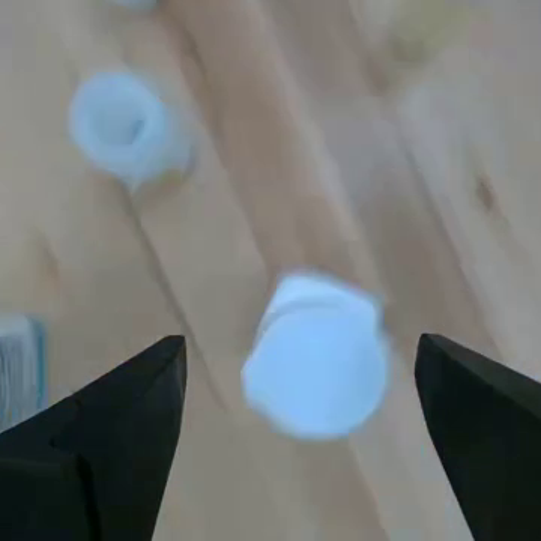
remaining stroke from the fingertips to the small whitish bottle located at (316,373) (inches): 0.9
